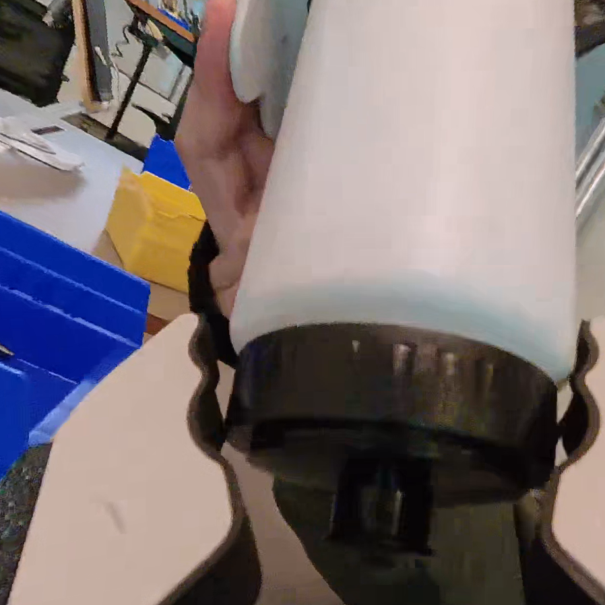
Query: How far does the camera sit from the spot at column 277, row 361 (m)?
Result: 0.096 m, roughly.
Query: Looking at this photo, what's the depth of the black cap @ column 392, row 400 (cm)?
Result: Somewhere near 8.6 cm.
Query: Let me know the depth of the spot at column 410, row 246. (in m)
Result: The depth is 0.093 m.
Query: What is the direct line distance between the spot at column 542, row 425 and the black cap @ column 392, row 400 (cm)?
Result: Approximately 3.1 cm.
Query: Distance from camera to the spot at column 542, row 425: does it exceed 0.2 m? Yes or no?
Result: No
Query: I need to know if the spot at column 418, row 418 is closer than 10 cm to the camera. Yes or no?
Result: Yes
